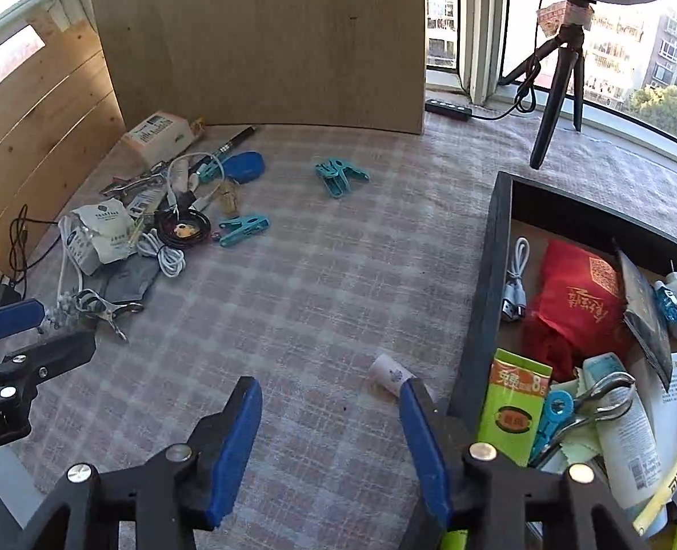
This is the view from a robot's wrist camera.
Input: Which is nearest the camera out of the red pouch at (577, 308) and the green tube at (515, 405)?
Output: the green tube
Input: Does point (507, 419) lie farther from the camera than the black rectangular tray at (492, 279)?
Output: no
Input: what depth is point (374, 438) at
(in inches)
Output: approx. 9.1 inches
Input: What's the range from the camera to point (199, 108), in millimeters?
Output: approx. 475 millimeters
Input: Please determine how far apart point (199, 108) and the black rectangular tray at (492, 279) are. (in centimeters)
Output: approx. 48.4 centimeters
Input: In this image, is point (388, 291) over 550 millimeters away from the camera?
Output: no
